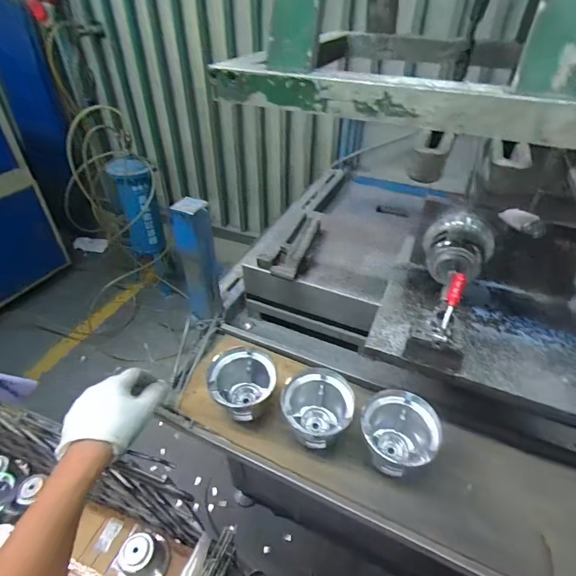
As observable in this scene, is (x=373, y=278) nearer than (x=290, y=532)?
Yes

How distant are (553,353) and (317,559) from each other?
920 mm

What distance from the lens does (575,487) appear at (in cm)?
45.3

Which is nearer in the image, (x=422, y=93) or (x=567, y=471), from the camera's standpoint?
(x=422, y=93)

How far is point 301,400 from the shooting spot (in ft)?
1.695

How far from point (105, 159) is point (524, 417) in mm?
1874

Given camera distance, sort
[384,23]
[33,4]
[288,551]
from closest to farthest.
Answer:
[384,23], [288,551], [33,4]

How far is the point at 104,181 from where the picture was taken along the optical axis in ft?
5.887

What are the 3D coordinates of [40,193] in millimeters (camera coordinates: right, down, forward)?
(-1018, -390, 1508)

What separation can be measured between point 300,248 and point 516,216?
340 mm

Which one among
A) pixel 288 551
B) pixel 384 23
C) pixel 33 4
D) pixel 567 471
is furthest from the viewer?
pixel 33 4

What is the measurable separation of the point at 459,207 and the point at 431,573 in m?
0.969

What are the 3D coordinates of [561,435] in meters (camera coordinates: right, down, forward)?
(0.424, 0.228, 0.569)

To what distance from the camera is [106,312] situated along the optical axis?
1.667 meters

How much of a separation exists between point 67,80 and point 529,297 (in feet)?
6.083

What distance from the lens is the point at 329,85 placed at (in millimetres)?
369

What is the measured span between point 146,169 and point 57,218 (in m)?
0.492

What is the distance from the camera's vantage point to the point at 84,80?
152.7 cm

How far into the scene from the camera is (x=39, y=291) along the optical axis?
1.808 m

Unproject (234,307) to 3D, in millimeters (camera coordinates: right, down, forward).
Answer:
(-108, 39, 744)

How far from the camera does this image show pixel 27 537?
333 mm

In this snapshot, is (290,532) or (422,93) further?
(290,532)

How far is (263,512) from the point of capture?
3.711 feet
